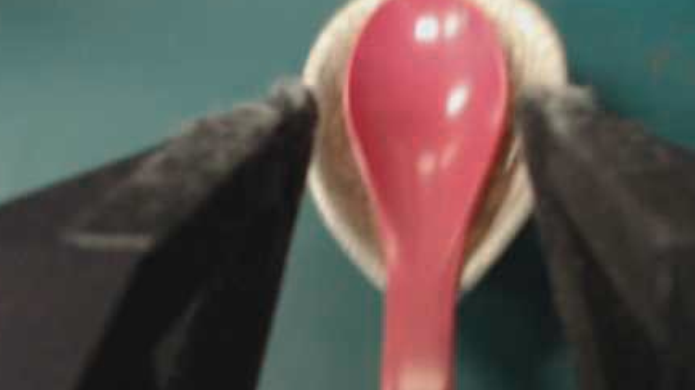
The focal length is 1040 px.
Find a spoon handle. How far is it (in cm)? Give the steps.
Pixel: (422, 291)
Endpoints: (384, 338), (452, 342)
Size in the image = √((452 - 384)² + (342 - 338)²) = 68 px
Physical size ≈ 1.3 cm
Depth = focal length × physical size / size in the image = 1040 × 1.3 / 68 = 19.9 cm
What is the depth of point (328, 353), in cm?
23.7
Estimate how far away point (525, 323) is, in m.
0.235
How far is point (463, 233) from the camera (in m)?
0.222
